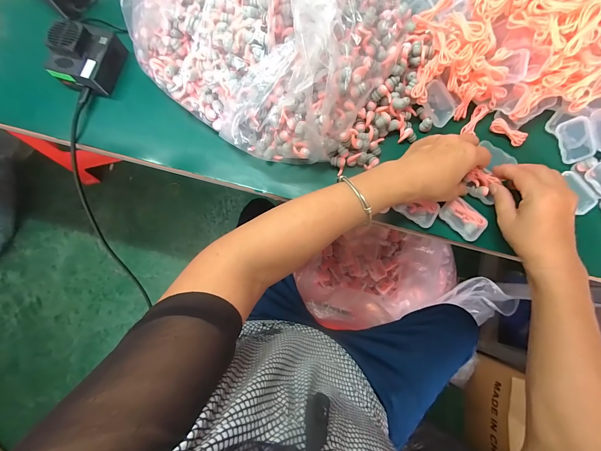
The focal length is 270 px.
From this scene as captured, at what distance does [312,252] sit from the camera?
0.265m

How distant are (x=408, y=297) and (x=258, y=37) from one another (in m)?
0.759

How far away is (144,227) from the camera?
3.325 ft

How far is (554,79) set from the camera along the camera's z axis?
31.8cm

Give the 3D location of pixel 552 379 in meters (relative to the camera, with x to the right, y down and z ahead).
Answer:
(0.254, 0.155, 0.267)

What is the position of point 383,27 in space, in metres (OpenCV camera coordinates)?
(0.098, -0.234, 0.314)

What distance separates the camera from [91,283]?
40.03 inches

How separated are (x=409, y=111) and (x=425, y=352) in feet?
1.322

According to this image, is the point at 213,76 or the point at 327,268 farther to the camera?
the point at 327,268

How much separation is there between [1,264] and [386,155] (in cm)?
148.8

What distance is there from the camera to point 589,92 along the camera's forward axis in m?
0.331

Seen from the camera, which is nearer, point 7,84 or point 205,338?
point 205,338

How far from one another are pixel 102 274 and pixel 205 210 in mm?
455

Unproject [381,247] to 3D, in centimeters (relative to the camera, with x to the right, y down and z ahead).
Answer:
(25.4, 6.8, 83.6)

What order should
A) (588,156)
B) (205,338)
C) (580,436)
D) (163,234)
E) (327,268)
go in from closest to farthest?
1. (205,338)
2. (580,436)
3. (588,156)
4. (327,268)
5. (163,234)

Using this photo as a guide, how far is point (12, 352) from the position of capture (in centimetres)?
107.0

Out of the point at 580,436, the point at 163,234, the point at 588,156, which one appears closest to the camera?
the point at 580,436

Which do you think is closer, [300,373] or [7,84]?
[300,373]

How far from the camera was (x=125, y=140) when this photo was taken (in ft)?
1.165

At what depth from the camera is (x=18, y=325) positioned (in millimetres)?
1035

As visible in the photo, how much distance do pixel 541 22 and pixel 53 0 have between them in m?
0.587

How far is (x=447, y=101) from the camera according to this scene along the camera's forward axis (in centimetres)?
35.6

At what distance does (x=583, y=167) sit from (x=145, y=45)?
58.5 cm
